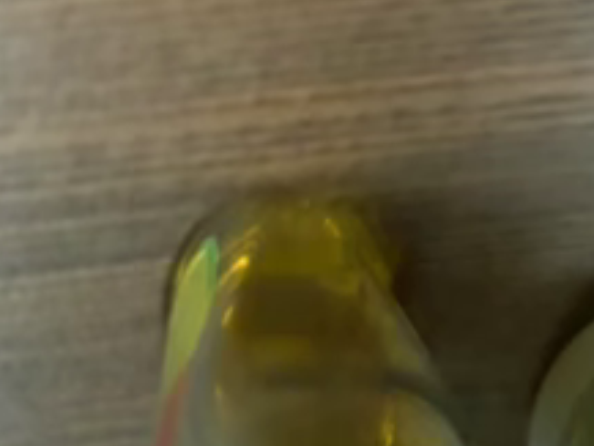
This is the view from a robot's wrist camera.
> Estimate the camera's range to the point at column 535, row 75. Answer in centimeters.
Somewhere near 18.1 centimeters.
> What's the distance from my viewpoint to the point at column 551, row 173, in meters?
0.186 meters from the camera.
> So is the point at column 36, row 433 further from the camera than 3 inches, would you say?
Yes
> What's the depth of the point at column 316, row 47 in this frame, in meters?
0.177 meters or so.
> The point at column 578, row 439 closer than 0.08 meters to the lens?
No
